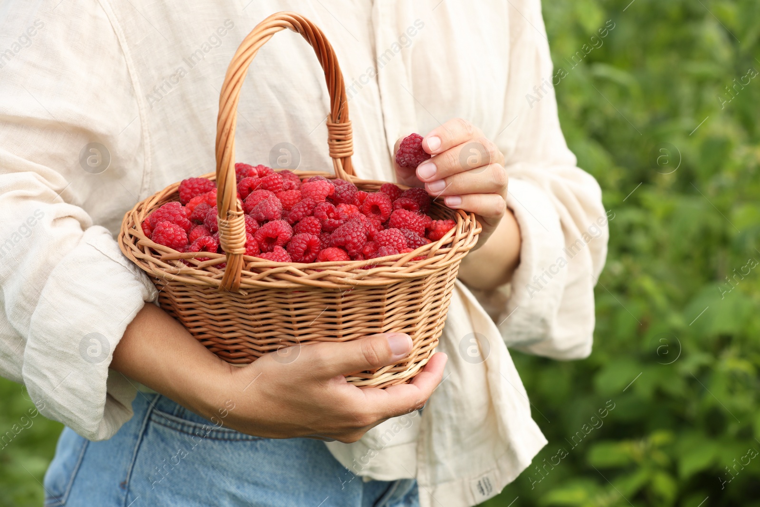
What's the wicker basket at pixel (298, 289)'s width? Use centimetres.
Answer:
23.4 cm
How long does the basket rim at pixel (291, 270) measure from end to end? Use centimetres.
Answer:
25.6 cm
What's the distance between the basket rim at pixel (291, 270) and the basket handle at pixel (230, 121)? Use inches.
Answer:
4.5 in
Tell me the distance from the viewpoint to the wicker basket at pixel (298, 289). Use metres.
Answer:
0.646 m
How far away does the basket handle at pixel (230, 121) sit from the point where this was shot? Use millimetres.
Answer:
635 mm
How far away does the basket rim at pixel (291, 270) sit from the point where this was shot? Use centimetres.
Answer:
63.9 cm
